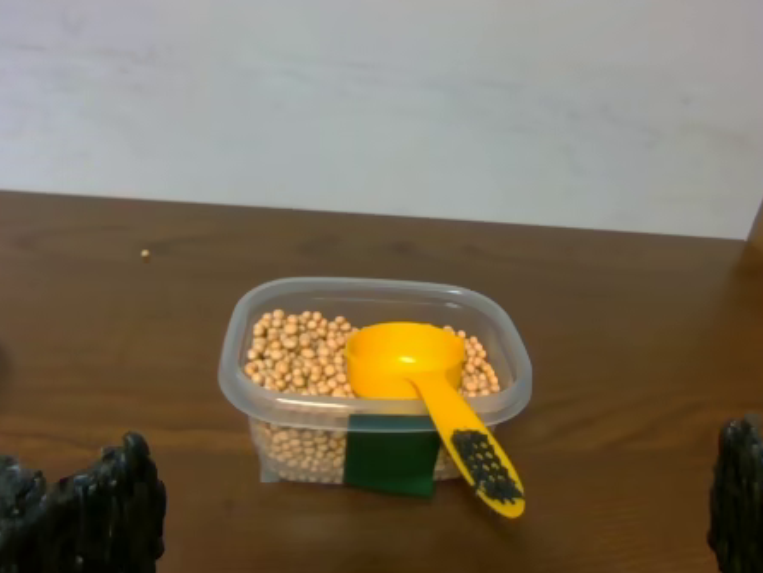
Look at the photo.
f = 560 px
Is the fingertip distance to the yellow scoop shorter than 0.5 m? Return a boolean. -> True
